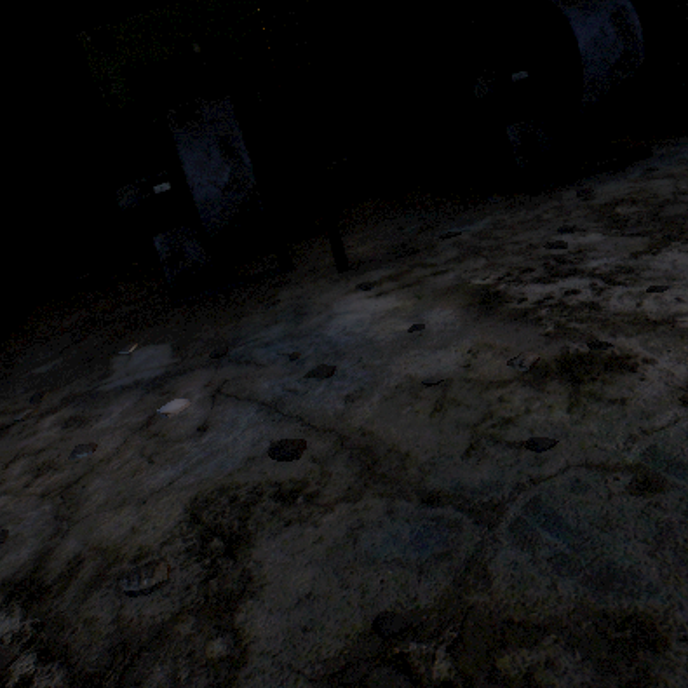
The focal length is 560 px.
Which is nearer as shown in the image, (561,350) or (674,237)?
(561,350)

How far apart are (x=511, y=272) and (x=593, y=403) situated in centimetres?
182

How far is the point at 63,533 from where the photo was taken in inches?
103

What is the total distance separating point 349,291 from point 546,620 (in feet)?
10.9

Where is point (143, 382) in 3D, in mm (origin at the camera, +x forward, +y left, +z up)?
(4074, 1521, -286)

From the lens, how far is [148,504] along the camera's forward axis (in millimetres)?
2671

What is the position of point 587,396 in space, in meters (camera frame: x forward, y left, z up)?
(2.68, -1.07, -0.22)

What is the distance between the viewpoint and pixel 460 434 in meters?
2.63

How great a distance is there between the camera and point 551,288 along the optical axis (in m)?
3.84

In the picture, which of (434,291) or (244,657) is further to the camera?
(434,291)

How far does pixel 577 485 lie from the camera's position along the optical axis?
7.22ft

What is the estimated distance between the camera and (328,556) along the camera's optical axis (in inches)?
84.0

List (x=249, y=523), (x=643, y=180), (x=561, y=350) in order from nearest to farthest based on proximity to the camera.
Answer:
(x=249, y=523) → (x=561, y=350) → (x=643, y=180)

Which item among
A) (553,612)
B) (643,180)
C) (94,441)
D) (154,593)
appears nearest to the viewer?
(553,612)

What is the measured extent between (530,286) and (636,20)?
3.57 metres

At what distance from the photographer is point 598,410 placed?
257cm

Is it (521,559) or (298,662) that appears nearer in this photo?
(298,662)

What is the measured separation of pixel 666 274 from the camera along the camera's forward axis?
3.62 m

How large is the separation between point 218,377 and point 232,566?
182 cm

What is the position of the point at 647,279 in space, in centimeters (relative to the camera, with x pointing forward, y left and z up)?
(362, -181, 40)

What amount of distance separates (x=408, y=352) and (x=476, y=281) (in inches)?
44.0

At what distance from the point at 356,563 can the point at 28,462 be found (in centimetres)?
239

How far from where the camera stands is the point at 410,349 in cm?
352
